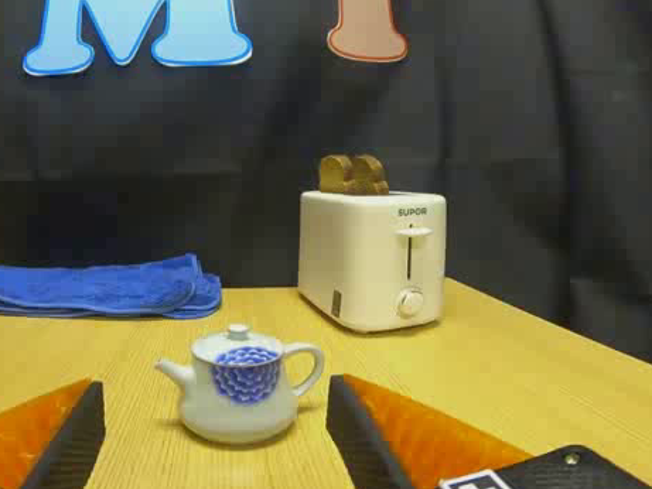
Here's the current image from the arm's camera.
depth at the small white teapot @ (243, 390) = 26.2cm
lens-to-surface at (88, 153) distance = 58.7cm
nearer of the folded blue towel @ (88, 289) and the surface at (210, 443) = The surface at (210, 443)
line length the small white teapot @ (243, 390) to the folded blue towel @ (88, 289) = 35.6cm
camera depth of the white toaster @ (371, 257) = 47.8cm
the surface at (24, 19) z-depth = 51.0cm
